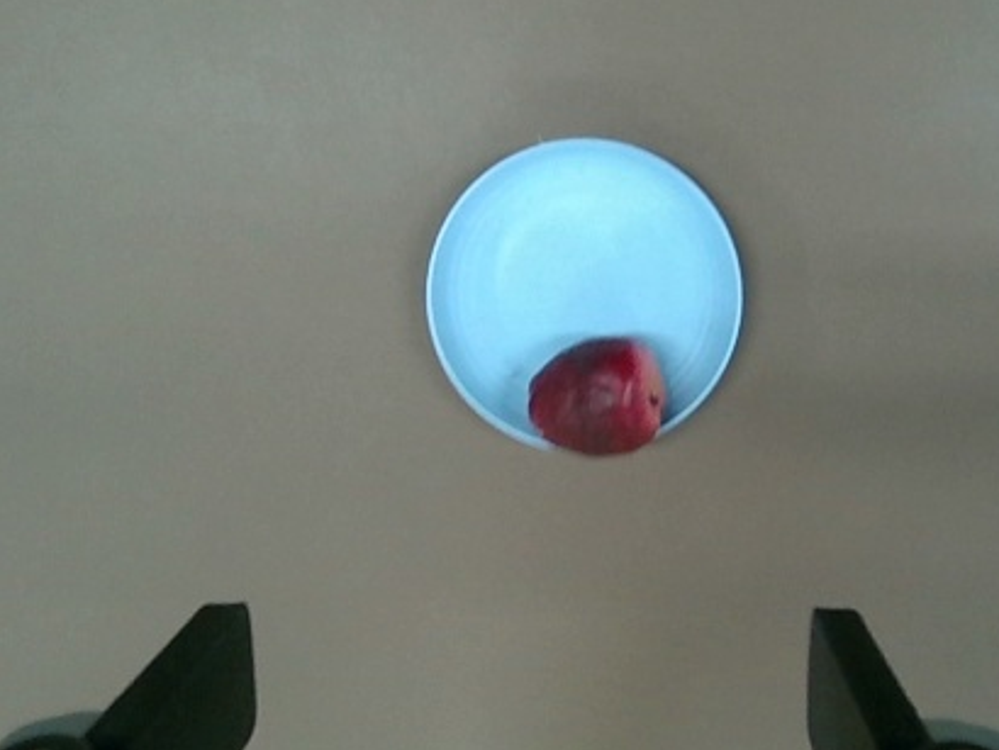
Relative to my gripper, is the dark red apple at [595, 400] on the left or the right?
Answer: right
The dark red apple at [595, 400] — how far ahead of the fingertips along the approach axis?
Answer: roughly 40.1 cm
